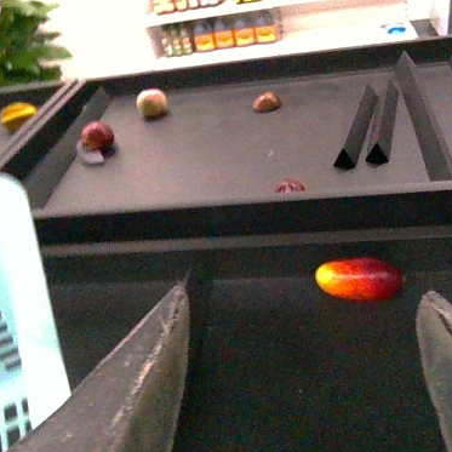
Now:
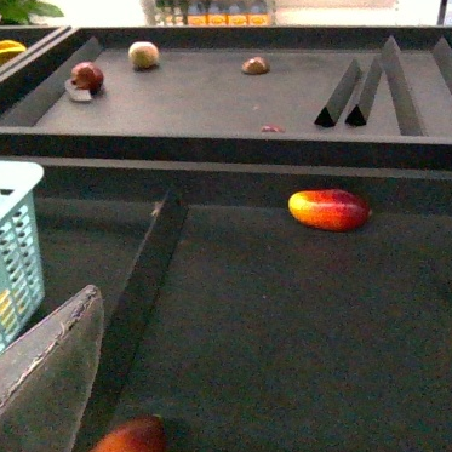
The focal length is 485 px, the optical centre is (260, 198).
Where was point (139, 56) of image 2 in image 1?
[147, 106]
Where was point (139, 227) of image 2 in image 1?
hidden
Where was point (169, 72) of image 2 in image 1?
[179, 118]
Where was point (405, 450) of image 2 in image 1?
out of view
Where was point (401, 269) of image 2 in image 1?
hidden
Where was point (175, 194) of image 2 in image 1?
[196, 274]
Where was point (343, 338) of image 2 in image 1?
[390, 439]
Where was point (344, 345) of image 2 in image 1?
[393, 449]
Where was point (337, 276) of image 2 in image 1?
[376, 359]
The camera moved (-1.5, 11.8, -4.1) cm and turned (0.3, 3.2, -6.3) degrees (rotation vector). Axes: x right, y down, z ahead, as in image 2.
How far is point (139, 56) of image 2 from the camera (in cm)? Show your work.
In image 1: (147, 106)
Lens distortion: small
With the camera's turn undone = (147, 106) rotated by (-0.3, -3.2, 6.3) degrees = (129, 94)
Disparity in y = 94 - 56 = 38 px
Pixels from centre = 94 - 198 = -104 px
Depth = (focal length * move down - pixels from centre * move ahead) / disparity = (485 * 11.8 - (-104) * (-4.1)) / 38 = (5723 - 426.4) / 38 = 5296.6 / 38 = 139.4 cm
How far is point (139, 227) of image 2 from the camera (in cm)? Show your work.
In image 1: hidden, so can't triangulate
Depth by eye ≈ 77.7 cm
